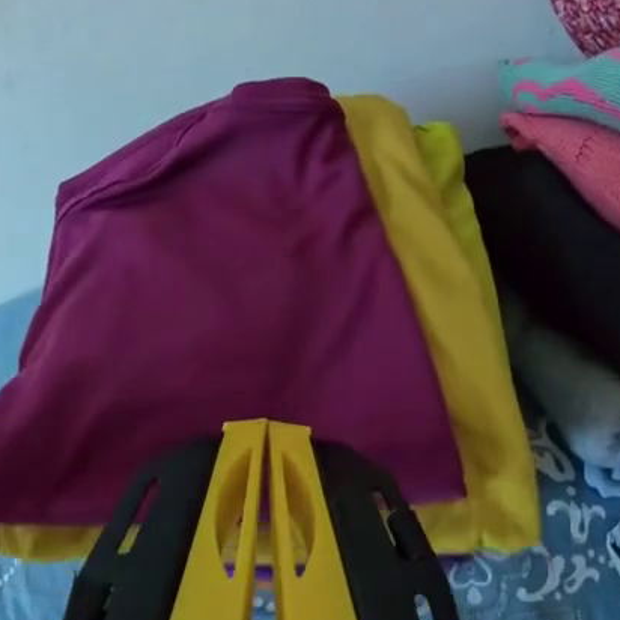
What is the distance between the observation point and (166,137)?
0.362 metres

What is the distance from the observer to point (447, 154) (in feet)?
1.140

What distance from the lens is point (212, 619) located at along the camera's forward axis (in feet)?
0.181

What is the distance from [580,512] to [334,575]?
37.0 centimetres

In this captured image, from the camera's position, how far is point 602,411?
0.934ft

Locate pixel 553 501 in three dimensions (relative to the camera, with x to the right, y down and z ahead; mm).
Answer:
(230, 158, 326)

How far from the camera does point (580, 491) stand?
0.326 meters

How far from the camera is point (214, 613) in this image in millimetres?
56

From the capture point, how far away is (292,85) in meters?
0.345

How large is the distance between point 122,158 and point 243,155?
130 mm

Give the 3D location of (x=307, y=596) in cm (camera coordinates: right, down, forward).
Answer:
(0.0, 4.9, 6.1)

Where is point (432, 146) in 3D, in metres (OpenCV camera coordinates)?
(0.104, -0.143, 0.354)

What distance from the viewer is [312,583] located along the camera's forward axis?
64 mm

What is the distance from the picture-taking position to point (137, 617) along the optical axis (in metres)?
0.052
